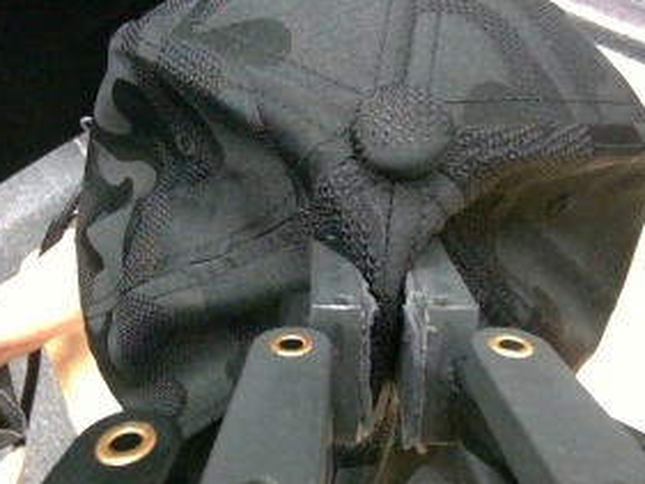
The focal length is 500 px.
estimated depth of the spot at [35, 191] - 150.7 cm
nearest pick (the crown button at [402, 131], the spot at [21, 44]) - The crown button at [402, 131]
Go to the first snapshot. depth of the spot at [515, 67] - 12.4 cm
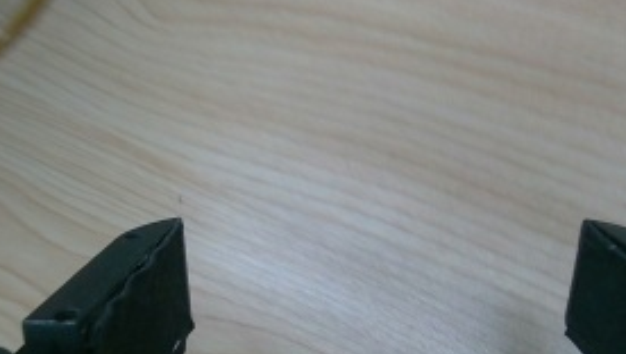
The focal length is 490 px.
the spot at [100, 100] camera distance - 17.9 cm
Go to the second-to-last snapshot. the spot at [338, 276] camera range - 9.3 cm
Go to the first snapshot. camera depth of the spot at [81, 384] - 40.2 cm
